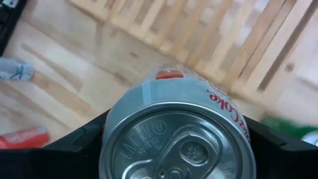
Question: What's the camera's distance to the spot at (99,123)?
Answer: 7.9 centimetres.

Question: distance camera the spot at (78,122)
Answer: 43.7 centimetres.

Question: Tell me the distance from the camera to the silver Diet Coke can seen at (174,129).
Answer: 6.3 centimetres.

Question: The spot at (175,126) and the spot at (184,33): which one is nearer to the camera?
Answer: The spot at (175,126).

Question: What is the depth value of the spot at (181,52)?
Answer: 22.2 centimetres.

Question: How long would a straight line from the spot at (184,33) to the silver Diet Coke can seen at (174,129) be?
Answer: 18.6 centimetres.

Question: dist the spot at (260,16) to the spot at (175,126)?
Answer: 21.6 centimetres.

Question: I want to know how far the spot at (263,102) is from the camera.
Answer: 20.4 centimetres.

